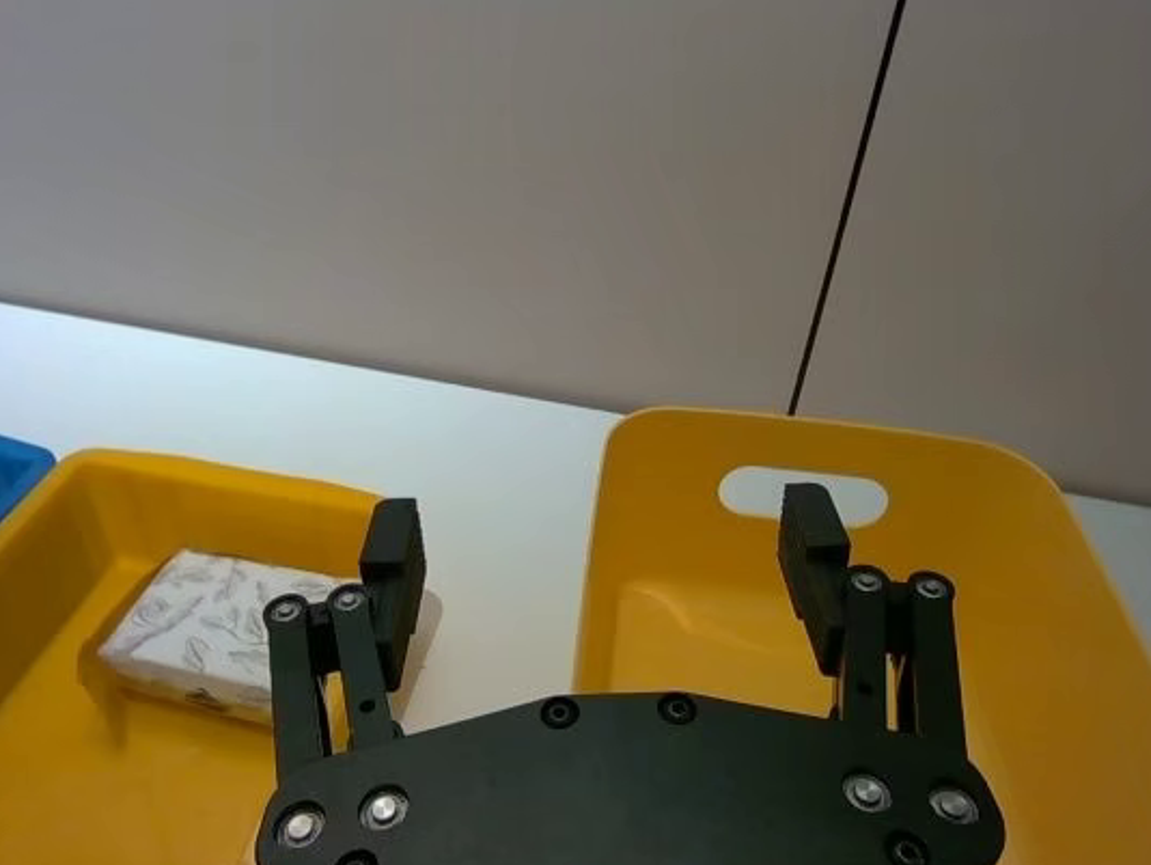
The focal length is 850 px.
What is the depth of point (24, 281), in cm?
60.7
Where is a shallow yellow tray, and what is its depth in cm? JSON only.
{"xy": [1117, 818], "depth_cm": 30.4}
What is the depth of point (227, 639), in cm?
36.3
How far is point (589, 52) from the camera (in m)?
0.445
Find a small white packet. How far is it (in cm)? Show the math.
Position in the image: (188, 646)
Edges: (209, 709), (239, 559)
Size in pixels = sqrt((239 - 209)^2 + (709 - 559)^2) = 153 px
Real size ≈ 6.7 cm
Distance from the camera = focal length * real size / size in pixels = 850 * 6.7 / 153 = 37.2 cm
